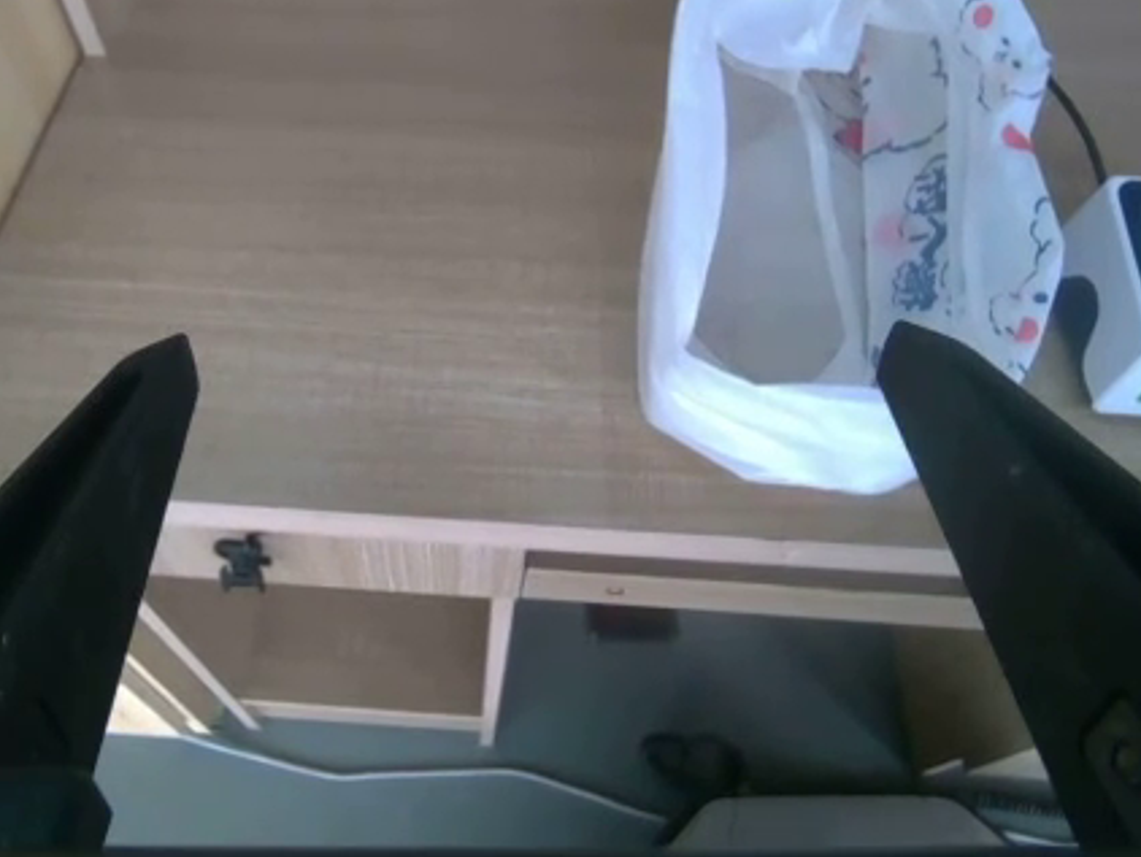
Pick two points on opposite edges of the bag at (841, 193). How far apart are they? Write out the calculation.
Physical size ≈ 17.7 cm
Edges: (655, 193), (1045, 193)
Size in pixels = 1045 - 655 = 390 px
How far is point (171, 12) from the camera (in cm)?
61.5
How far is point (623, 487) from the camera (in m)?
0.42
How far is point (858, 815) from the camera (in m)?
0.97
